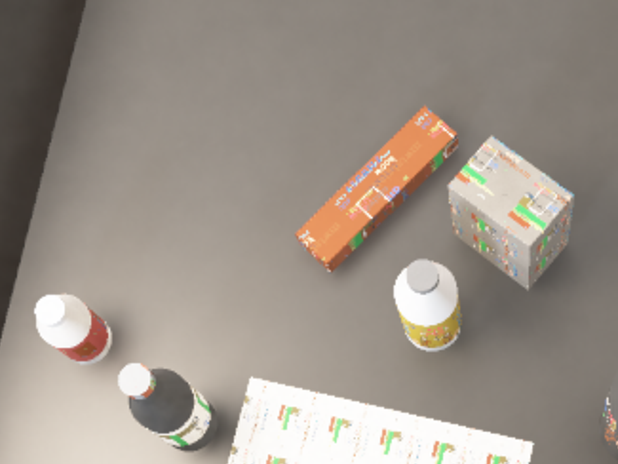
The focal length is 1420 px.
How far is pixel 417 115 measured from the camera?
4.937ft

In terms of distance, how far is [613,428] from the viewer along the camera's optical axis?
1.304 m

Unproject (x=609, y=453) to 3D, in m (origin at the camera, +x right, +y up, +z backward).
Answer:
(0.296, -0.219, -1.411)

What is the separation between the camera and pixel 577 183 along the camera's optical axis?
1.499 m

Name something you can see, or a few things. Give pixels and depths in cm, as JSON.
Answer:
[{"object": "bottle", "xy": [73, 328], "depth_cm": 141.6}, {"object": "box", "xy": [510, 212], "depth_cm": 133.7}]

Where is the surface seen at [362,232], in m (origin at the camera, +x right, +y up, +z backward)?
(0.055, -0.001, -1.487)

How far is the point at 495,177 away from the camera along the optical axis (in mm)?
1349

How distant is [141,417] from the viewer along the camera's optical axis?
4.354ft

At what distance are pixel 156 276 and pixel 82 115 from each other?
0.706 feet

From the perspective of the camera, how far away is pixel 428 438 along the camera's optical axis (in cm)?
144.0

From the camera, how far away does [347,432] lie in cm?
145.2

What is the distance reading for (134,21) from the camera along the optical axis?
1.628m
